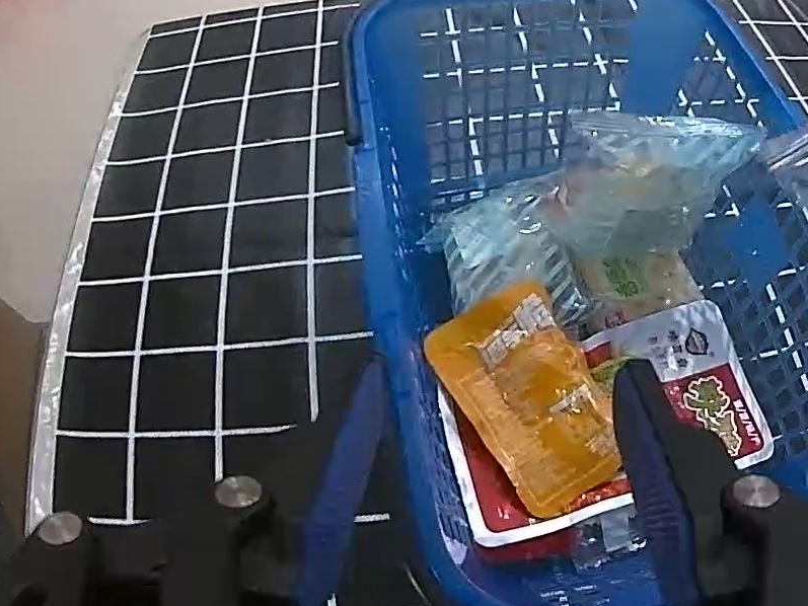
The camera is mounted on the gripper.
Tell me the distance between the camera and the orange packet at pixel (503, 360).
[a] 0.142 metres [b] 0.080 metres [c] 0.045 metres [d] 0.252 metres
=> d
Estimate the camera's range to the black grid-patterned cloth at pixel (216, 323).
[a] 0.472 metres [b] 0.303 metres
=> b
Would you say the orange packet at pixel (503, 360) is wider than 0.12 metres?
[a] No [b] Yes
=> a
